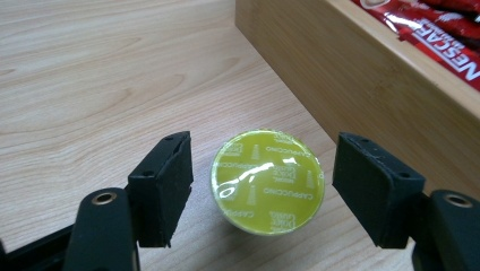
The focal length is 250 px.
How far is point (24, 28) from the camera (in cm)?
22.1
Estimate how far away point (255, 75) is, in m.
0.205
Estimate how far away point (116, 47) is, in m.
0.213
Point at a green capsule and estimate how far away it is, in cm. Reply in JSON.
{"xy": [267, 189], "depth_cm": 10.9}
